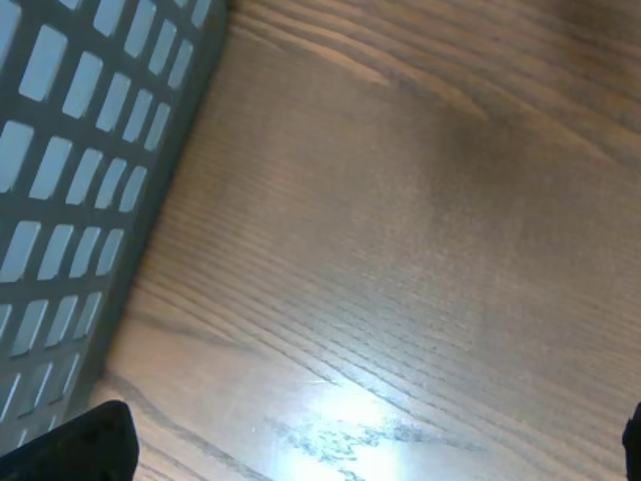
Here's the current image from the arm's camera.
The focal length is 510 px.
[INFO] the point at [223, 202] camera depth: 32.8 centimeters.
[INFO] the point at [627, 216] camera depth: 27.2 centimeters.
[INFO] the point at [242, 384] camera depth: 31.7 centimeters.
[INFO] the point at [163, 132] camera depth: 29.5 centimeters.
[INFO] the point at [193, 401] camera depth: 32.3 centimeters.
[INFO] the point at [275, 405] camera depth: 31.1 centimeters.
